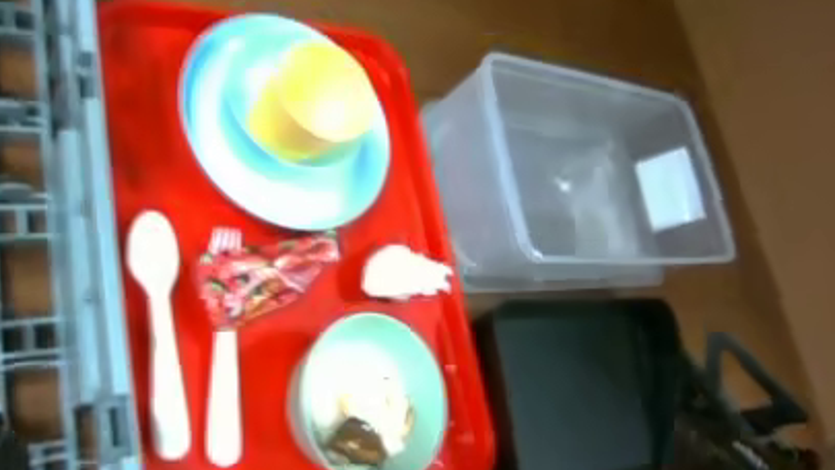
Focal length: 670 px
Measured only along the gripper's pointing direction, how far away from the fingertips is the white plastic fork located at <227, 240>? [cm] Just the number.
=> 35.6
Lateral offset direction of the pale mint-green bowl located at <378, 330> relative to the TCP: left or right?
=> right
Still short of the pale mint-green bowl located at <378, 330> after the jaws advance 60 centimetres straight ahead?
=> no
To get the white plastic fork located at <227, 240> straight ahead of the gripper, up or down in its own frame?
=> down
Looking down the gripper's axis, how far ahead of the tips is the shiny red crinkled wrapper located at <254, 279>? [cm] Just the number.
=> 33.9
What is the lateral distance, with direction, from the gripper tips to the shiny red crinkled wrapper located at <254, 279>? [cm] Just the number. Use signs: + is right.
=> -6.7
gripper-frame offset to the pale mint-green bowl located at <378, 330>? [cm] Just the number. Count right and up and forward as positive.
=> 2.3, -23.4, 34.5
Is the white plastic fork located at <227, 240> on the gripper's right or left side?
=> left
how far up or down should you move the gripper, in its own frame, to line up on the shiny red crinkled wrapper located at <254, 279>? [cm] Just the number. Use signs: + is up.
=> -18.5
